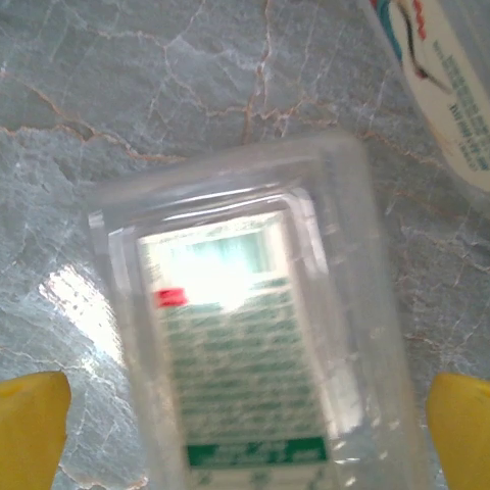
how far forward must the claw go to be level with the bottle at (485, 65)
(in meters) Answer: 0.016 m.
Relative to my fingertips, how far to the side is the bottle at (485, 65) in meters? Answer: Right 0.046 m.
For the gripper to line up with the bottle at (485, 65), what vertical move in the tool frame is needed in meters? Answer: Up 0.070 m.
